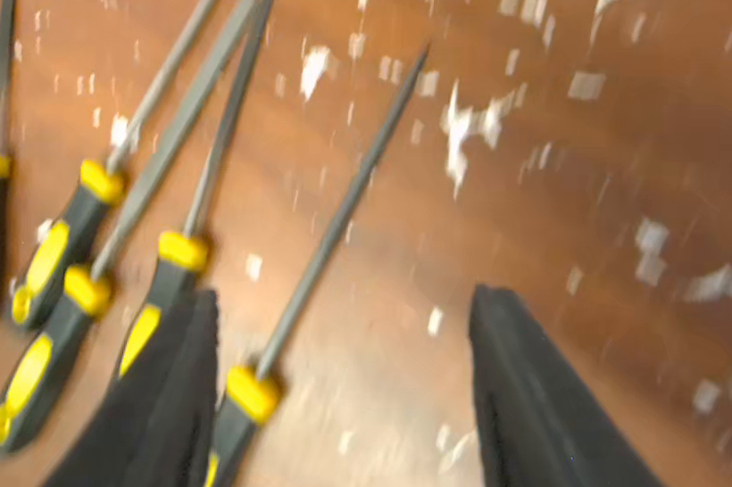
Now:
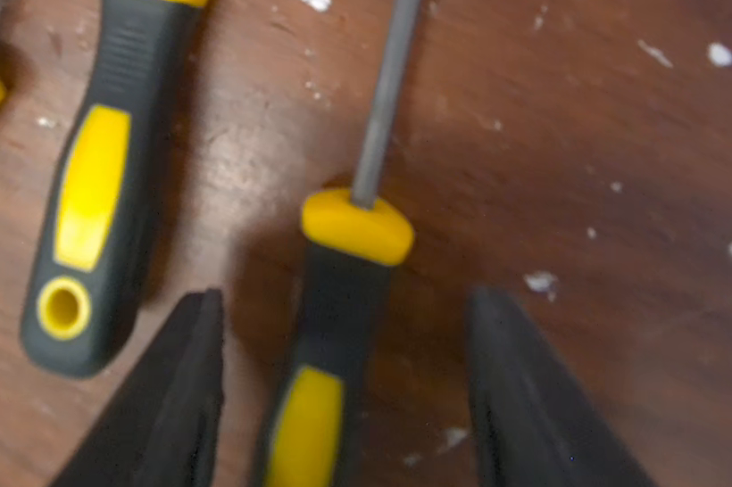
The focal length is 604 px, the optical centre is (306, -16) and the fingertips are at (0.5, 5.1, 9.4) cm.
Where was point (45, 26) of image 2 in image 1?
[134, 264]
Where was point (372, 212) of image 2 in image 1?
[261, 383]
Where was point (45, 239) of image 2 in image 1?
[114, 371]
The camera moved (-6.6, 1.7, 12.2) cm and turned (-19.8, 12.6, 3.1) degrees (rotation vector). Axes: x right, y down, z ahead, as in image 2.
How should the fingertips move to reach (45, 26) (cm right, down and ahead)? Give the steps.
In image 1: (134, 264)
Lens distortion: small, but non-square pixels can throw off triangulation
Depth ≈ 11.2 cm
Right of the camera = (x - centre x) · depth / focal length = (45 - 306) · 11.2 / 604 = -4.8 cm
Down from the camera = (y - centre y) · depth / focal length = (26 - (-16)) · 11.2 / 604 = 0.8 cm
Offset = (right, down, depth) - fingertips = (-4.8, 0.8, 11.2) - (0.5, 5.1, 9.4) = (-5.3, -4.3, 1.8) cm
Between the fingers? no
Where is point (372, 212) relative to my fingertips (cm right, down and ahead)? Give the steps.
In image 1: (261, 383)
Lens distortion: small
Without the rotation = (261, 383) rotated by (19.8, -12.6, -3.1) degrees = (153, 143)
Disparity in x = 153 - 372 = -219 px
Pixels from centre = 153 - 306 = -153 px
Depth = (focal length · move right - pixels from centre · move ahead) / disparity = (604 · (-6.6) - (-153) · 12.2) / (-219) = (-3986.4 - (-1866.6)) / (-219) = -2119.8 / (-219) = 9.7 cm
Right of the camera ≈ 1.1 cm
Down from the camera ≈ 3.4 cm
Offset = (right, down, depth) - fingertips = (1.1, 3.4, 9.7) - (0.5, 5.1, 9.4) = (0.6, -1.7, 0.3) cm
Between the fingers? maybe
